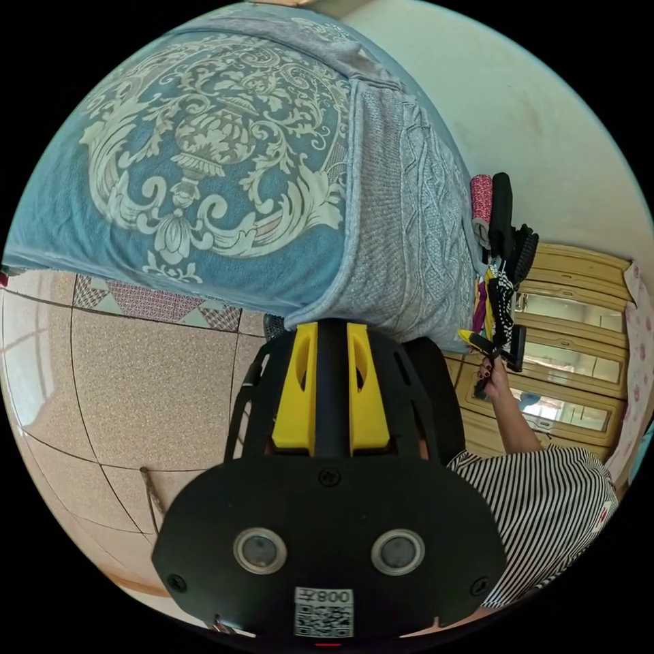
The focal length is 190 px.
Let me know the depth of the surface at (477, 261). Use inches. 30.3 inches
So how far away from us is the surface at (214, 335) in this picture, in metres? 0.687 metres
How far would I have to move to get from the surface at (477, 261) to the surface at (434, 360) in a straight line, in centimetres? 74.4 centimetres
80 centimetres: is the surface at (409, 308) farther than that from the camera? nope
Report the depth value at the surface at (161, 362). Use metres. 0.556 metres
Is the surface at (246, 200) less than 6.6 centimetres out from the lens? nope
